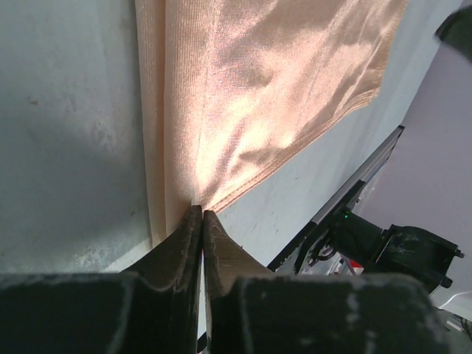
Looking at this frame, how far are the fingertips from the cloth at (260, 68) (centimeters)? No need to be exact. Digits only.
7
